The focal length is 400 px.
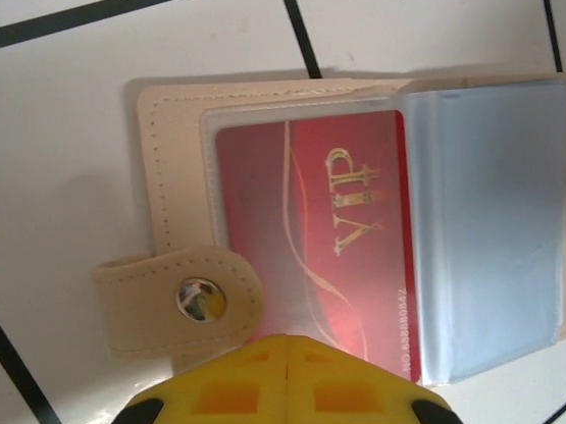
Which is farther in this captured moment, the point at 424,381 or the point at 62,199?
the point at 424,381

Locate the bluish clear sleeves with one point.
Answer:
(493, 226)

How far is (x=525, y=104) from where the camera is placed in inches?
5.57

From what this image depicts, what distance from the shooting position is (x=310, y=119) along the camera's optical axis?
0.109 meters

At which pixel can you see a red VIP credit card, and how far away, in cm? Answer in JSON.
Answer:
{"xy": [314, 236], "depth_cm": 11.3}

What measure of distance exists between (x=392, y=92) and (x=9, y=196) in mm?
105

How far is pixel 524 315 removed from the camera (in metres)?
0.150

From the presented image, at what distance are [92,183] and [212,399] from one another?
0.057 m

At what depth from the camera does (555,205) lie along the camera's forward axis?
150mm

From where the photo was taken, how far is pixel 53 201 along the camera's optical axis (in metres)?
0.093

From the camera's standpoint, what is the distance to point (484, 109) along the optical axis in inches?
5.29

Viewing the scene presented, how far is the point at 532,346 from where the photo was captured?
0.504 ft

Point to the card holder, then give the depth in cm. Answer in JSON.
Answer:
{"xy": [176, 155], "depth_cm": 10.1}

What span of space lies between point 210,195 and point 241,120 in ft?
0.069

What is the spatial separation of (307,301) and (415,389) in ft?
0.161

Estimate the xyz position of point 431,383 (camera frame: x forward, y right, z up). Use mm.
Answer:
(135, 50, -58)

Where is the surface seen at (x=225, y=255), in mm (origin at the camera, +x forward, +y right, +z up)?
(105, -15, -11)

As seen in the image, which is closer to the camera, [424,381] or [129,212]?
[129,212]

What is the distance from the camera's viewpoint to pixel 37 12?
0.286 feet
